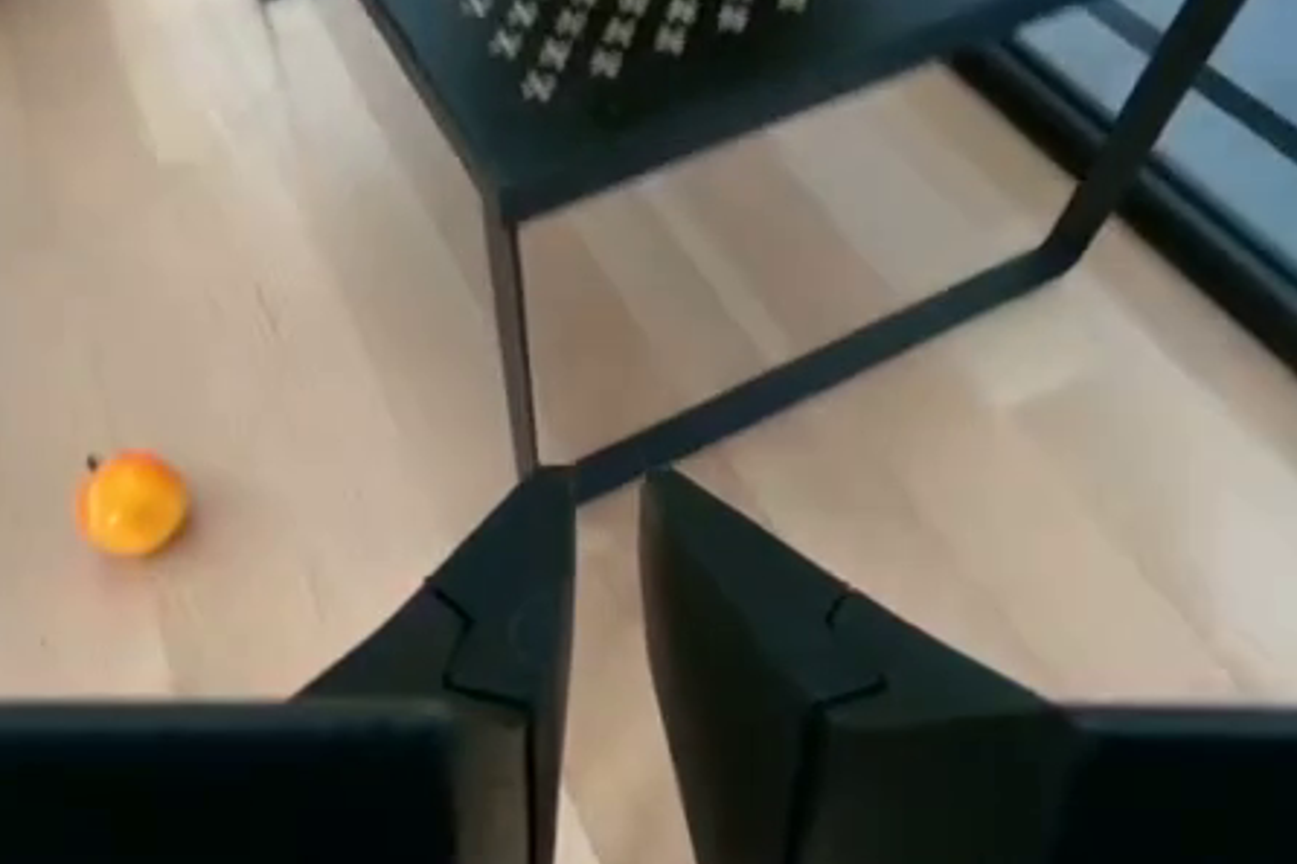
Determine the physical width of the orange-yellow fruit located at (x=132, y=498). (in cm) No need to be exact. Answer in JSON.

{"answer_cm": 3}

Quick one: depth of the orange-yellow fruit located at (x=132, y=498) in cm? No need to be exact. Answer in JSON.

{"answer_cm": 29}

